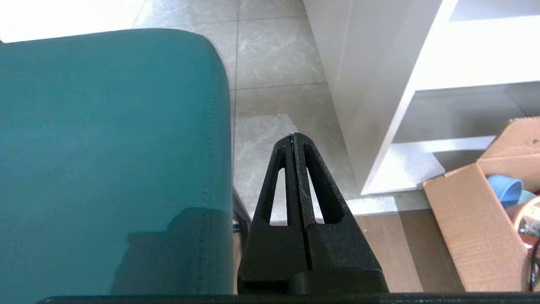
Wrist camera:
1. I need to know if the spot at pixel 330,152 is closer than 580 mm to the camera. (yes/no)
No.
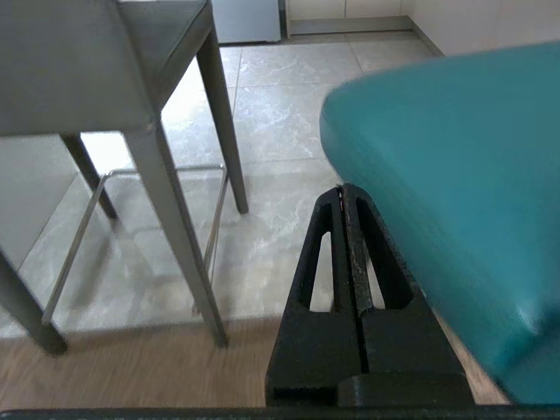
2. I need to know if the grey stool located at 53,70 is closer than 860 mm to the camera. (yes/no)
Yes.
